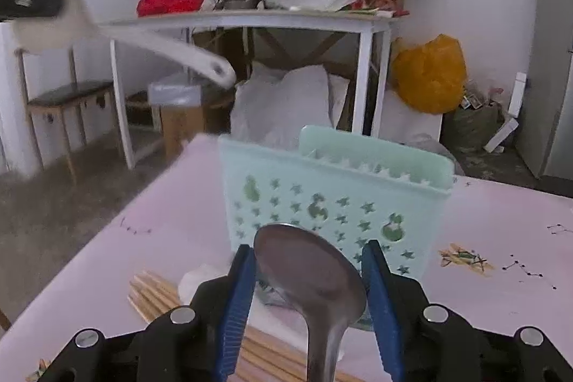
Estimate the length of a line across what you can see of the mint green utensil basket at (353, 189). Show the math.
True size ≈ 17.2 cm
Edge pixels: (223, 179), (441, 213)
Size in pixels = √((441 − 223)² + (213 − 179)²) = 221 px
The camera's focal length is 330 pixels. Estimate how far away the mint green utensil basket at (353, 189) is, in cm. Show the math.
Depth = focal length × true size / size in pixels = 330 × 17.2 / 221 = 25.7 cm
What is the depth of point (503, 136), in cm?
177.2
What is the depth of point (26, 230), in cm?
97.7
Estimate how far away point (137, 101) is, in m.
1.843
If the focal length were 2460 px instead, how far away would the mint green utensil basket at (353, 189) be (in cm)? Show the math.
Depth = focal length × true size / size in pixels = 2460 × 17.2 / 221 = 191.5 cm
